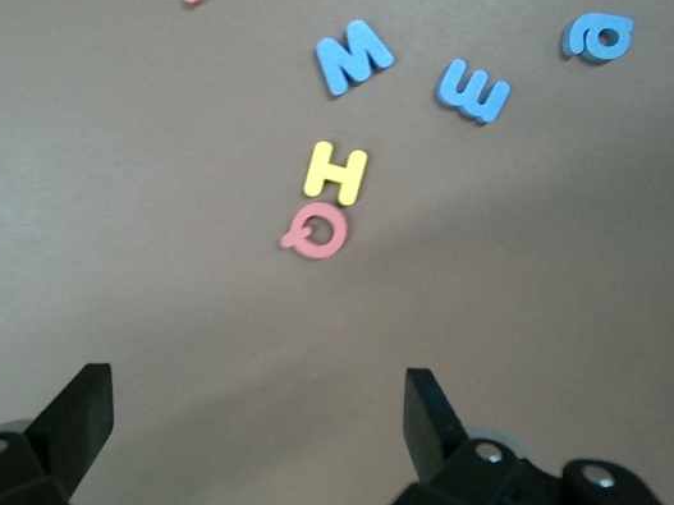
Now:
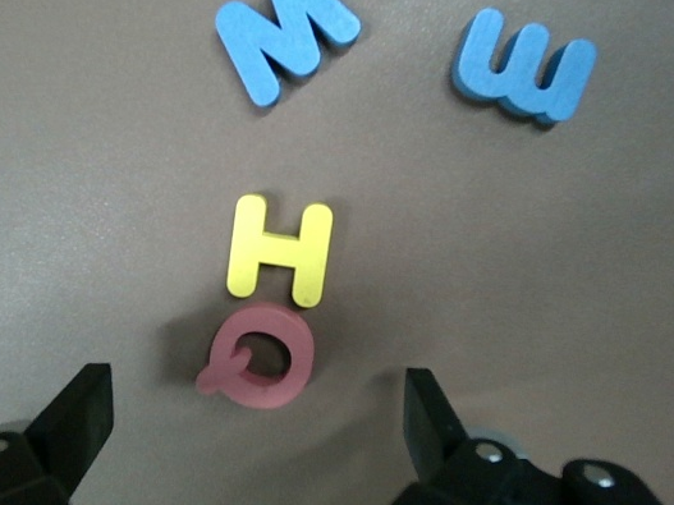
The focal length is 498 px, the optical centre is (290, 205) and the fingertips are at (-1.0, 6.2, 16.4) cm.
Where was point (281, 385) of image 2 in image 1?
[327, 246]
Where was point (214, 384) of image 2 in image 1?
[289, 242]
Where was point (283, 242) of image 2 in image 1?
[337, 168]
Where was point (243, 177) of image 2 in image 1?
[319, 131]
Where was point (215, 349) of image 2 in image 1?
[293, 223]
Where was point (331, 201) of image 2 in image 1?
[365, 150]
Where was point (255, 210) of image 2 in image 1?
[325, 150]
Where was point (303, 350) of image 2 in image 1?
[341, 229]
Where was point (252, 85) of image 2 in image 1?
[332, 83]
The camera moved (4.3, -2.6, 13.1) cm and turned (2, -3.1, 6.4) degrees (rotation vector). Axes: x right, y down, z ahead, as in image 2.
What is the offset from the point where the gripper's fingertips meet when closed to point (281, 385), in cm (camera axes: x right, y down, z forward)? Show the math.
Same point in image 1: (327, 246)
Lens distortion: small
Corrected for the turn = (327, 246) rotated by (-2, 3.1, -6.4) degrees = (360, 258)
Shift in y = 258 − 385 = -127 px
Pixels from centre = 258 − 205 = 53 px
Depth = (focal length × move down − pixels from centre × move ahead) / shift = (498 × (-2.6) − 53 × 13.1) / (-127) = (-1294.8 − 694.3) / (-127) = -1989.1 / (-127) = 15.7 cm
Right of the camera = (x − centre x) × depth / focal length = (281 − 290) × 15.7 / 498 = -0.3 cm
Down from the camera = (y − centre y) × depth / focal length = (385 − 205) × 15.7 / 498 = 5.7 cm
From the fingertips = (right, down, depth) − fingertips = (-0.3, 5.7, 15.7) − (-1.0, 6.2, 16.4) = (0.7, -0.5, -0.7) cm
Is that point where the fingertips would close? yes
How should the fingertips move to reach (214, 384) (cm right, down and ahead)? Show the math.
Same point in image 1: (289, 242)
Lens distortion: small
Corrected for the turn = (289, 242) rotated by (-2, 3.1, -6.4) degrees = (321, 258)
Shift in y = 258 − 384 = -126 px
Pixels from centre = 258 − 205 = 53 px
Depth = (focal length × move down − pixels from centre × move ahead) / shift = (498 × (-2.6) − 53 × 13.1) / (-126) = (-1294.8 − 694.3) / (-126) = -1989.1 / (-126) = 15.8 cm
Right of the camera = (x − centre x) × depth / focal length = (214 − 290) × 15.8 / 498 = -2.4 cm
Down from the camera = (y − centre y) × depth / focal length = (384 − 205) × 15.8 / 498 = 5.7 cm
From the fingertips = (right, down, depth) − fingertips = (-2.4, 5.7, 15.8) − (-1.0, 6.2, 16.4) = (-1.4, -0.5, -0.6) cm
Is that point where the fingertips would close? yes
